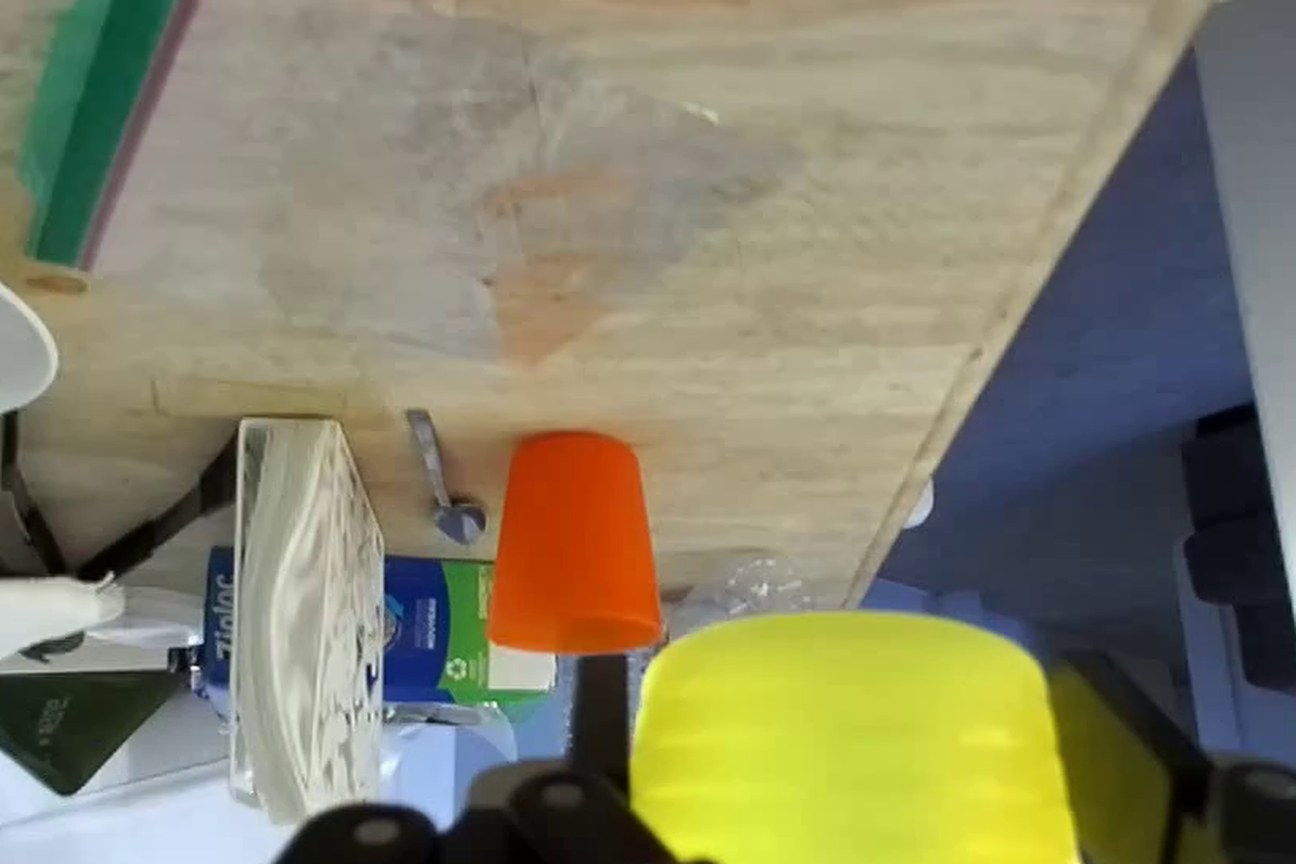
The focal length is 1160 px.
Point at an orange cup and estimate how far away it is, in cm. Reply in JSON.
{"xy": [575, 549], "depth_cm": 48.6}
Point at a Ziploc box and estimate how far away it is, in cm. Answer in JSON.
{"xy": [443, 634], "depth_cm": 67.4}
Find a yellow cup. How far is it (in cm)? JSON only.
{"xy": [854, 793], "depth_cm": 14.1}
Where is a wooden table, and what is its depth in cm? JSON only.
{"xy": [846, 351], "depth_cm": 42.7}
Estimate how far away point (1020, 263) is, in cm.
37.0
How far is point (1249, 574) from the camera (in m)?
2.658
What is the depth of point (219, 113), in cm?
28.9
